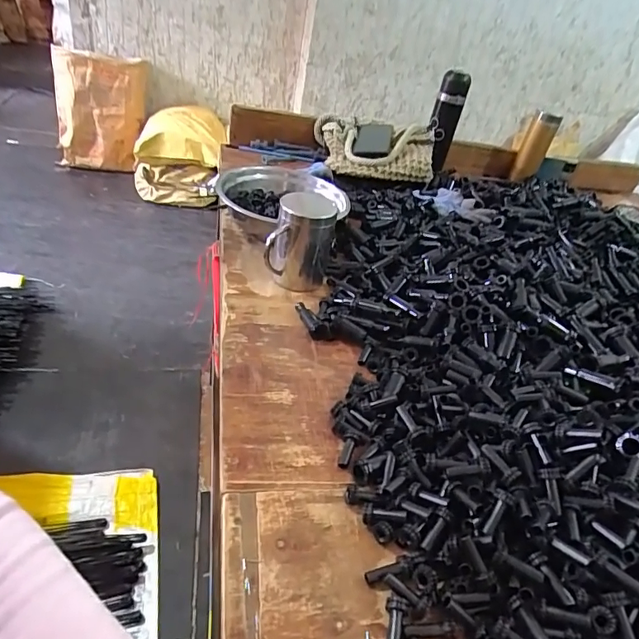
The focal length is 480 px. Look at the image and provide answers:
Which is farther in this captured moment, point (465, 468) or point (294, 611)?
point (465, 468)

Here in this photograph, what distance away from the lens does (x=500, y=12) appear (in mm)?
2267

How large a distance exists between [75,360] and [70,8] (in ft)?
5.861

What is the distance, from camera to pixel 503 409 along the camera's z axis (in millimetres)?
485

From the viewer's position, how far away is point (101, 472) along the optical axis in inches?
46.34

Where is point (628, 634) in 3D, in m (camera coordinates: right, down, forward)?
(0.221, 0.225, 0.343)

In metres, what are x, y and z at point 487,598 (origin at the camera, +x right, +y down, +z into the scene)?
(0.130, 0.215, 0.371)

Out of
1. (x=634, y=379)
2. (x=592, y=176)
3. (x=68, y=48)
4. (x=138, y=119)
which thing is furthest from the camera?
(x=138, y=119)

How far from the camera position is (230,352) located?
0.566 metres

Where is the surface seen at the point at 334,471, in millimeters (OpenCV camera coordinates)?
(15, 146, 461)

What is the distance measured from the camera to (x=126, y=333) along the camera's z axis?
160.8 cm

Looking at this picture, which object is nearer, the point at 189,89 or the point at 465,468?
the point at 465,468

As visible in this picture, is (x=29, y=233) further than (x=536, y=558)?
Yes

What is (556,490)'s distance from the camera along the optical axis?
403 millimetres

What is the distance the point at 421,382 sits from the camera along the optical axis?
528 millimetres

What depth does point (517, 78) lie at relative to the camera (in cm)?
246.1

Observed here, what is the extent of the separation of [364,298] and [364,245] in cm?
16.4

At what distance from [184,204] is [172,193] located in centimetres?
7.3

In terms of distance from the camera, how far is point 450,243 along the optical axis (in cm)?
80.0

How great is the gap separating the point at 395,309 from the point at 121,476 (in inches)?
35.37

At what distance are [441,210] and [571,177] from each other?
1.762 feet

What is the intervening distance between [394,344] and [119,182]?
2110mm

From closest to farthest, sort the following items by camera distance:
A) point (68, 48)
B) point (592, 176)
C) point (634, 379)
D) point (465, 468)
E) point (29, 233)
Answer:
point (465, 468), point (634, 379), point (592, 176), point (29, 233), point (68, 48)
